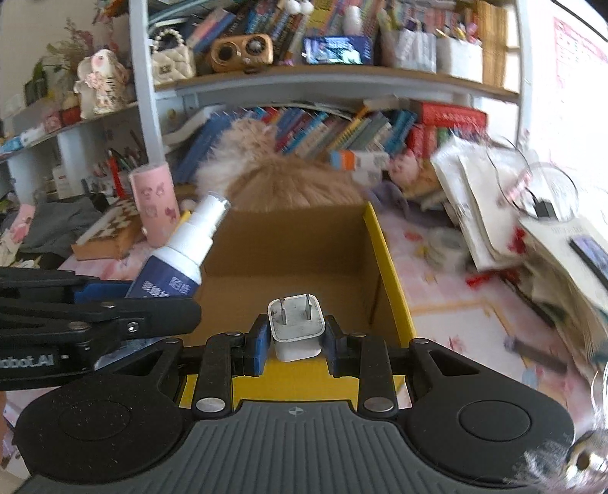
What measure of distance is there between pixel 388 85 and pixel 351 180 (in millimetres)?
433

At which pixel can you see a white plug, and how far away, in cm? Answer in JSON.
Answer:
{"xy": [297, 324], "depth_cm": 12.4}

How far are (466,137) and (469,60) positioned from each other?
0.750ft

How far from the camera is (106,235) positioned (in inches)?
19.60

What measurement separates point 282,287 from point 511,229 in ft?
1.376

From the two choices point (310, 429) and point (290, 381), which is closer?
point (310, 429)

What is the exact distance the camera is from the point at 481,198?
45.8 cm

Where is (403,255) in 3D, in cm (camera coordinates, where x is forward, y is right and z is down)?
(48.5, 17.7, 1.4)

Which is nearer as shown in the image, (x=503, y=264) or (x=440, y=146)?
(x=503, y=264)

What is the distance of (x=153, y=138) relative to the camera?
585 mm

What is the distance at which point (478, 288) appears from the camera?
0.397 meters

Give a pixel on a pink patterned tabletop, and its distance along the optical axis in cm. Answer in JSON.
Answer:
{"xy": [449, 305], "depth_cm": 37.1}

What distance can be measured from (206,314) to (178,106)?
698mm

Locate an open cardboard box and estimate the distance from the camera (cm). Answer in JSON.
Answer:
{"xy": [304, 243], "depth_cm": 38.0}

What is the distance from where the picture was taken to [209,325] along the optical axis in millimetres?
344

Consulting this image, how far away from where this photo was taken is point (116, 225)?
53.8 centimetres

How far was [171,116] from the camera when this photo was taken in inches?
27.33

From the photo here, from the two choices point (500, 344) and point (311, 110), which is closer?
point (500, 344)

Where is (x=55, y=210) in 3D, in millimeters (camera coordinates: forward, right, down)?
(590, -716, -111)

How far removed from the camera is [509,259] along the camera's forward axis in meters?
0.385
